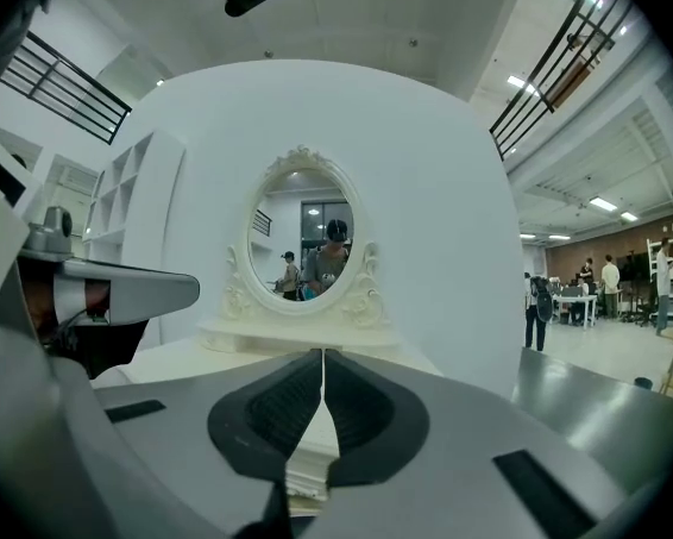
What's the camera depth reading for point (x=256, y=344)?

23 inches

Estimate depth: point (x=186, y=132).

33 inches

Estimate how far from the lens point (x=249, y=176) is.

30 inches

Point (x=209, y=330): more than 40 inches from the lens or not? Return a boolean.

false

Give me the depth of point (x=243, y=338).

23 inches

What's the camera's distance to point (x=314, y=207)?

29 inches

